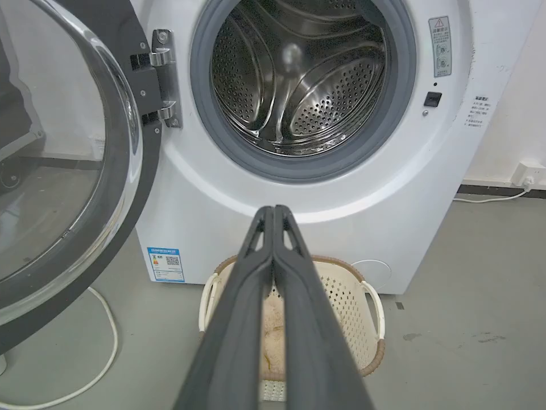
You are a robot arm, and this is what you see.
the surface at (413, 161) distance from the surface at (59, 301):
55.8 cm.
the surface at (413, 161) distance from lens:
47.4 cm.
the surface at (190, 21) camera distance:
37.2 cm.
camera range to the surface at (434, 24):
35.7 cm.
measured depth of the surface at (59, 301):
34.2 cm.
